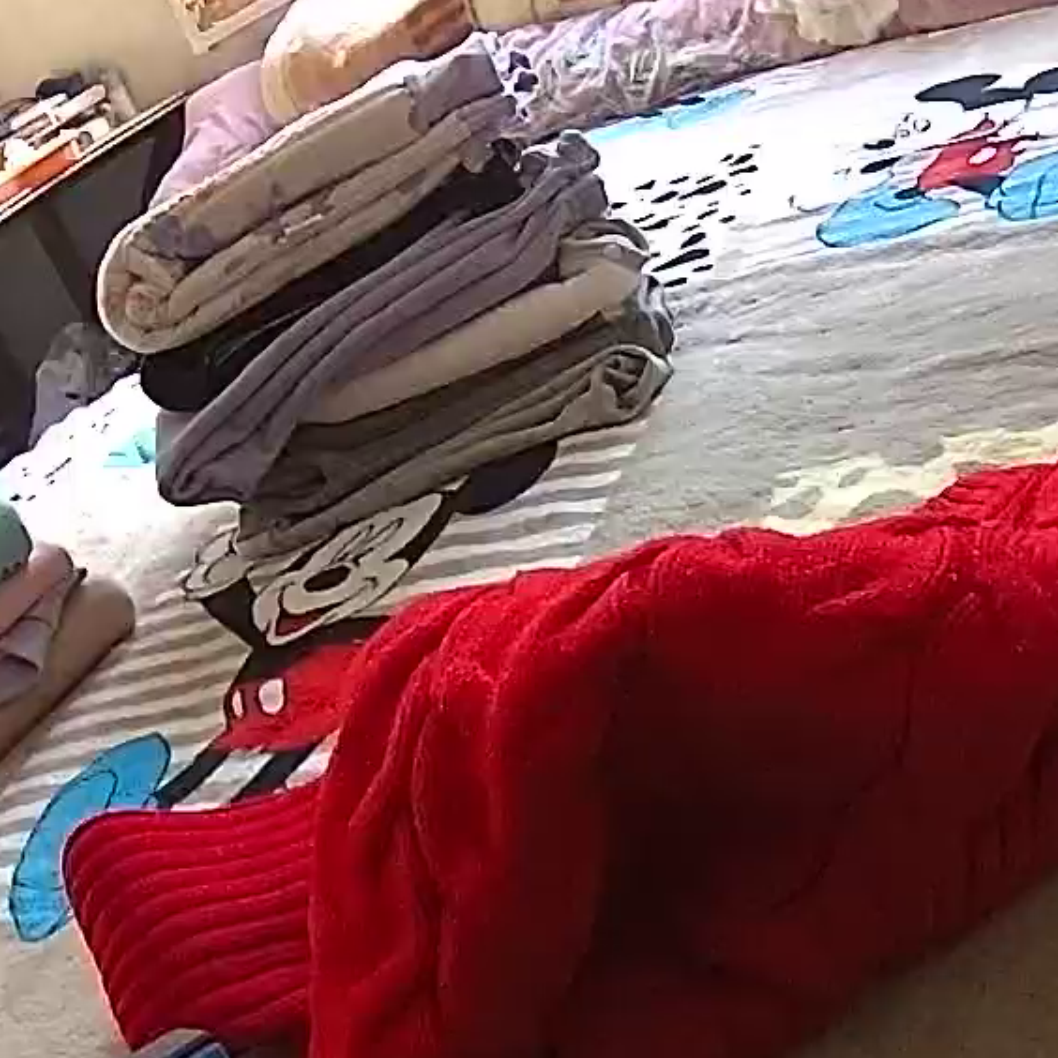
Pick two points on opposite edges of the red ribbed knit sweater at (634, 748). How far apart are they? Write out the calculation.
Real size ~ 12.7 cm
Opposite edges: (525, 574), (811, 1030)
Size in the image = sqrt((811 - 525)**2 + (1030 - 574)**2) = 538 px
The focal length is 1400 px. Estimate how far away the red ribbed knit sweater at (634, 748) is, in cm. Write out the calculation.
Depth = focal length * real size / size in the image = 1400 * 12.7 / 538 = 33.0 cm
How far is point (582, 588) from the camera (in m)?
0.301
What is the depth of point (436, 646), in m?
0.326
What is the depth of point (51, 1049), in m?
0.434
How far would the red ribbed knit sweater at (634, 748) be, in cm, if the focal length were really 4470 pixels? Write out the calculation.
Depth = focal length * real size / size in the image = 4470 * 12.7 / 538 = 105.5 cm
